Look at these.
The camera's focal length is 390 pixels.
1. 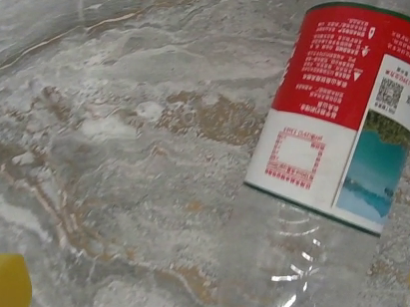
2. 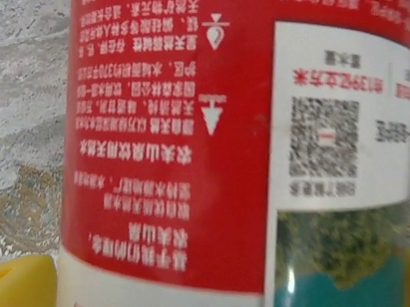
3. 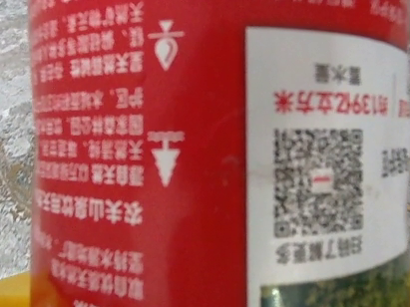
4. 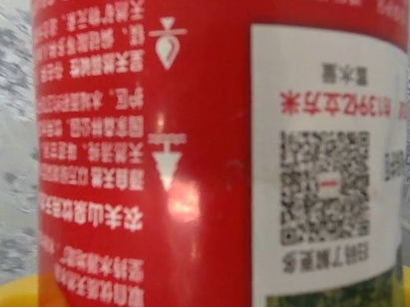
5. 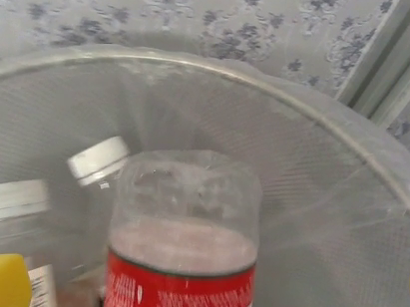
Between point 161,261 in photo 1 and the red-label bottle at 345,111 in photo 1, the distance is 13.7 cm.
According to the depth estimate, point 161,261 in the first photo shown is 23.1 cm from the camera.
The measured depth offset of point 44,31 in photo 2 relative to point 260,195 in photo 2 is 6.9 cm.
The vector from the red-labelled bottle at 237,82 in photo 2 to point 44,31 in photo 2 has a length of 9.3 cm.
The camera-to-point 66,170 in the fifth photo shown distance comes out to 23.6 cm.
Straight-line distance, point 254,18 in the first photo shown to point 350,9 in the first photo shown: 8.2 cm.
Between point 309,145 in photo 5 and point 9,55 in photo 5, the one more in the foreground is point 309,145 in photo 5.
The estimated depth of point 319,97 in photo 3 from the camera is 4.8 cm.
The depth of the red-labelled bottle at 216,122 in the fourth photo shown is 4.9 cm.
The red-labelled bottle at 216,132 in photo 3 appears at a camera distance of 4.7 cm.
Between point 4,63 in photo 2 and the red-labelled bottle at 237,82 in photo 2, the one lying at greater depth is point 4,63 in photo 2.
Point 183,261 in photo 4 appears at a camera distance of 5.0 cm.
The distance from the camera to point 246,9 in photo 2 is 4.9 cm.
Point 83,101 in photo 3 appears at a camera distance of 5.1 cm.
